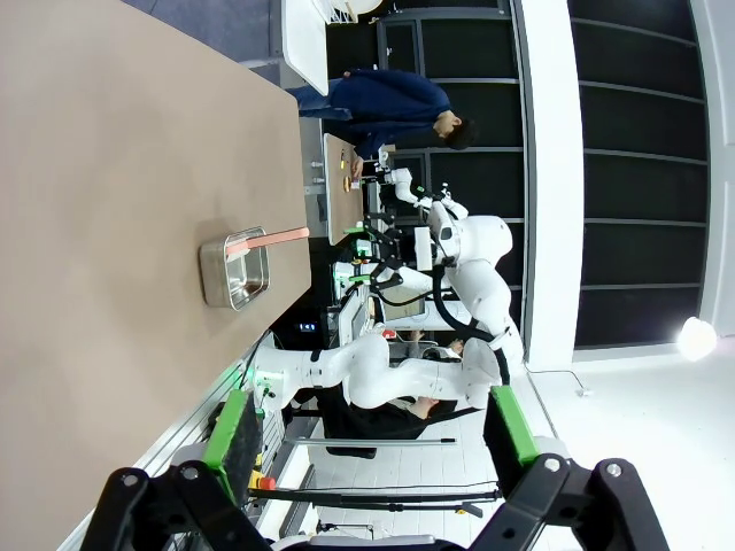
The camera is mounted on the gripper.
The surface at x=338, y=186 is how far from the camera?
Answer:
7.5 feet.
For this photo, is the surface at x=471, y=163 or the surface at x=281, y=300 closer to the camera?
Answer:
The surface at x=281, y=300.
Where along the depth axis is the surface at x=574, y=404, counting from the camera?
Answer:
11.6 feet.
